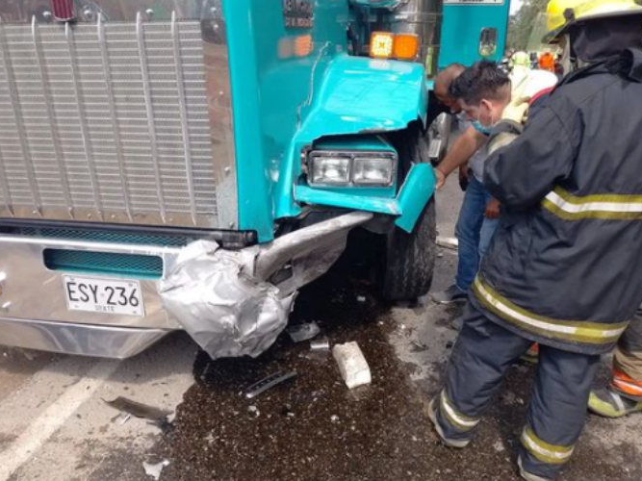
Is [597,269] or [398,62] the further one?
[398,62]

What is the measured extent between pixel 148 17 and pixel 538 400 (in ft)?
7.57

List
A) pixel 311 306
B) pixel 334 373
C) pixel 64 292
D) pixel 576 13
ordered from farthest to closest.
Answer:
1. pixel 311 306
2. pixel 334 373
3. pixel 64 292
4. pixel 576 13

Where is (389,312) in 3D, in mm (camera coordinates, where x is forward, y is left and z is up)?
(3947, -486, -511)

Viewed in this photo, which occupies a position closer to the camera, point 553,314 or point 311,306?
point 553,314

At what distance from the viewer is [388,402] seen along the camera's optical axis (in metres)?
3.01

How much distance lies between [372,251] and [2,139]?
2.50m

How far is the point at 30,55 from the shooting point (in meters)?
2.38

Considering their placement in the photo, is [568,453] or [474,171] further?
[474,171]

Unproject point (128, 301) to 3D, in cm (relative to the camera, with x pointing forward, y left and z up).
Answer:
(263, 92, -29)

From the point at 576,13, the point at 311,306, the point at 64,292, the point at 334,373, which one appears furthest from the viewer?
the point at 311,306

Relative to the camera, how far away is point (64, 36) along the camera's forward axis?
2.31 m

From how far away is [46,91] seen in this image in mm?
2441

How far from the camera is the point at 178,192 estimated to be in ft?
8.34

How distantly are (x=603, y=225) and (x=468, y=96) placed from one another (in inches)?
42.6

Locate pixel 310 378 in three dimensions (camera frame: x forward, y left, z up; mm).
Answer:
(3171, 61, -793)

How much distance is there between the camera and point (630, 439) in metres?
2.83

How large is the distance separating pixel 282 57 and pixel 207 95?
0.49 meters

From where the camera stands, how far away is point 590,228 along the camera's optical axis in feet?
6.86

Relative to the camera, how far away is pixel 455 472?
2.56m

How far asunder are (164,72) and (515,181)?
1489 mm

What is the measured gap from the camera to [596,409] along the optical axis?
9.73 ft

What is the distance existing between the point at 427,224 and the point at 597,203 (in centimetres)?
146
